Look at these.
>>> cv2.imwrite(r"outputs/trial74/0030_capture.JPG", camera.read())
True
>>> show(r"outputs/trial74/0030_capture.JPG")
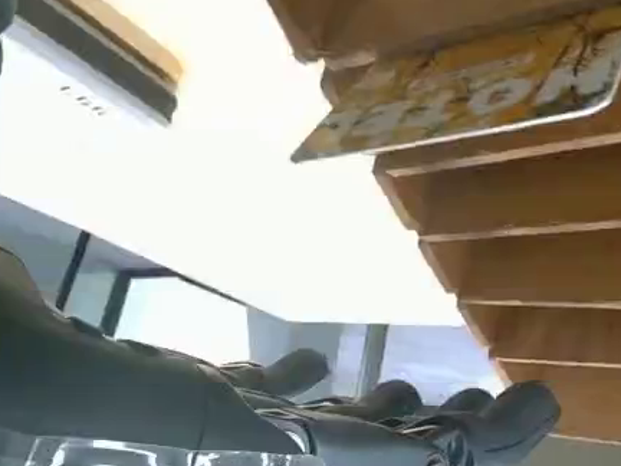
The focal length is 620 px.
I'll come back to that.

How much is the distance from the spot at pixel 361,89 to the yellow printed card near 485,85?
3.0 cm.

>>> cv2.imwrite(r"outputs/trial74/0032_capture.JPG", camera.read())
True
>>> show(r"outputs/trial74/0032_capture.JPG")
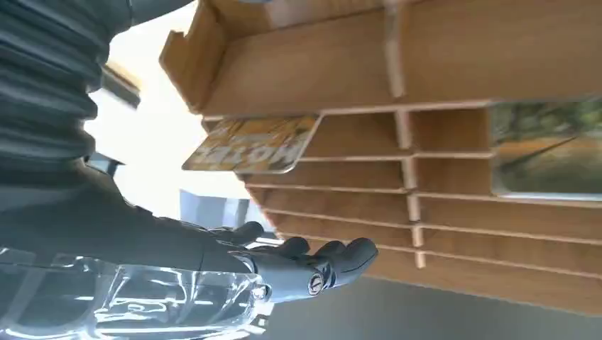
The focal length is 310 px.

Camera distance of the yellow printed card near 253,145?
12.2 cm.

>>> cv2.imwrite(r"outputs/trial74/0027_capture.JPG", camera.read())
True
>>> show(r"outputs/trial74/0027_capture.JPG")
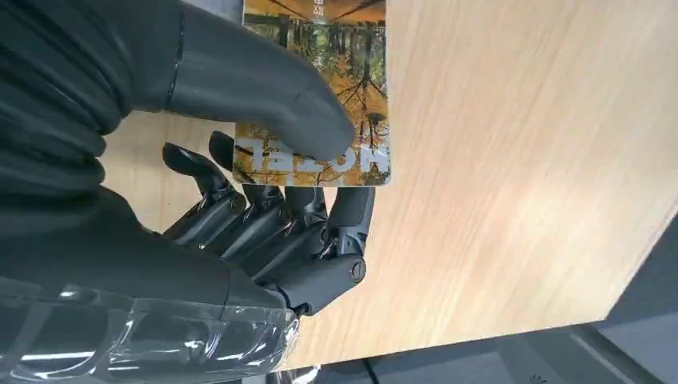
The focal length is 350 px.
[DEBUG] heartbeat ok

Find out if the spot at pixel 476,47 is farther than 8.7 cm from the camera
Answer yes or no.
Yes.

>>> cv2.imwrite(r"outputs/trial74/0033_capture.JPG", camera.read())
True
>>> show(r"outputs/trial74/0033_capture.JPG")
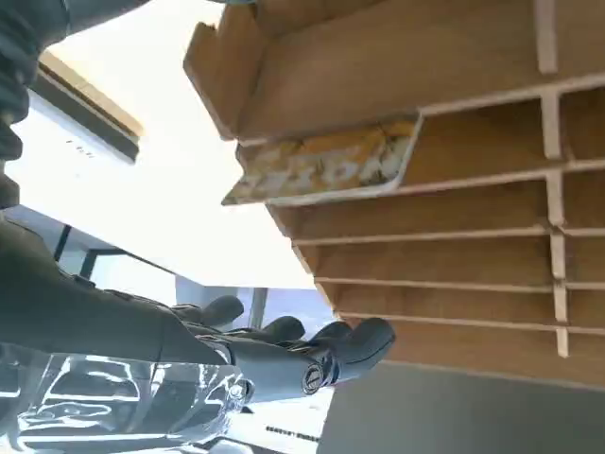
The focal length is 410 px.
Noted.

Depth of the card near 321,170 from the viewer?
11.1 cm.

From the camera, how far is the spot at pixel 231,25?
14.8 cm.

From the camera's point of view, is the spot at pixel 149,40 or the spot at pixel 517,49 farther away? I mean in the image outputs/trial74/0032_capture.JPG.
The spot at pixel 149,40.

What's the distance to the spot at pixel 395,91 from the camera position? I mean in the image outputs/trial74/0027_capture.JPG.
20.1 cm.

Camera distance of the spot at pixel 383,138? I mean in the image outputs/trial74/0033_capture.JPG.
11.3 cm.

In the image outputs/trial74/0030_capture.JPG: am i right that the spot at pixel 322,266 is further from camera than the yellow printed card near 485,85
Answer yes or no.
Yes.

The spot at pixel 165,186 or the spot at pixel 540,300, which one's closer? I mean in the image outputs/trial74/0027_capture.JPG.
The spot at pixel 165,186.

